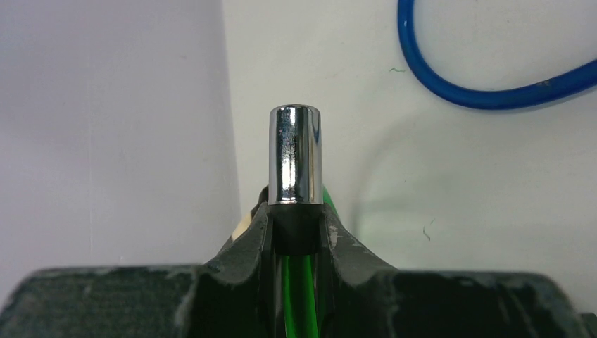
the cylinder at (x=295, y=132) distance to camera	11.9 centimeters
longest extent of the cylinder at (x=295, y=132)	3.9 centimeters
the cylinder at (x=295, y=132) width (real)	2.0 centimeters
